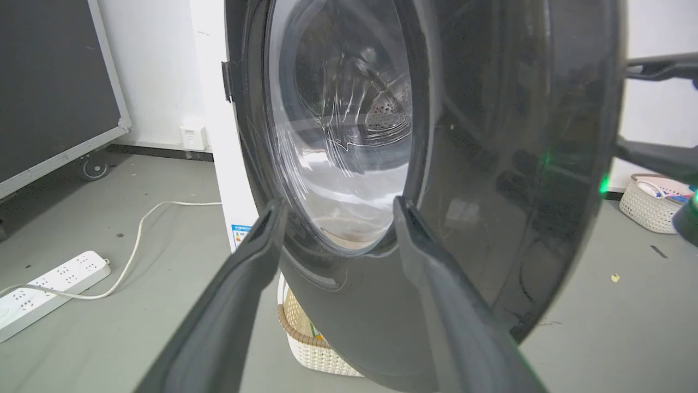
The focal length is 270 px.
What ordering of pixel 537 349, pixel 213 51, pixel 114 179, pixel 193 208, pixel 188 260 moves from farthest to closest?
1. pixel 114 179
2. pixel 193 208
3. pixel 188 260
4. pixel 537 349
5. pixel 213 51

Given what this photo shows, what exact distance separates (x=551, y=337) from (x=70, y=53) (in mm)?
1557

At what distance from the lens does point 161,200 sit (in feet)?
3.03

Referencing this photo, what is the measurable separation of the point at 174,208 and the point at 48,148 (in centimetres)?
39.2

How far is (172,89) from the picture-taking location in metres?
1.02

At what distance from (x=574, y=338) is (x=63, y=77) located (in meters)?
1.58

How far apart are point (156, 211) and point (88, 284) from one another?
11.77 inches

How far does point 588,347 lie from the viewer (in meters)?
0.58

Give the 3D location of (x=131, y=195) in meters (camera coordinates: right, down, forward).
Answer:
(-0.762, 0.020, 0.933)

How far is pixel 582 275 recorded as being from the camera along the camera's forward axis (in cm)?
76.3

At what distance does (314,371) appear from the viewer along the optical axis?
1.649 feet

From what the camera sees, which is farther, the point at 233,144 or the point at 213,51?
the point at 233,144

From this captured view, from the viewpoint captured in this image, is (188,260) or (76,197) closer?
(188,260)

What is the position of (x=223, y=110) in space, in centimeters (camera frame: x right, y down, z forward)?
(-21.6, -14.2, 47.2)

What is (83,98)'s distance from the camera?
0.85m

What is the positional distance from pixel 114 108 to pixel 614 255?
1.85m

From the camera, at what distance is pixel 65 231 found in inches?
29.98

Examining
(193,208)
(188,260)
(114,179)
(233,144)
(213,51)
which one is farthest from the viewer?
(114,179)

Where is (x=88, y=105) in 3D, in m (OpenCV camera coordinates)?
(-0.872, -0.287, 0.868)

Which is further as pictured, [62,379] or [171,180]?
[171,180]

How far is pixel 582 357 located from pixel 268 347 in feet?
2.26

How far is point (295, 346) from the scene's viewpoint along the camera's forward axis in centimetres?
44.5

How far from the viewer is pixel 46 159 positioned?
2.466ft
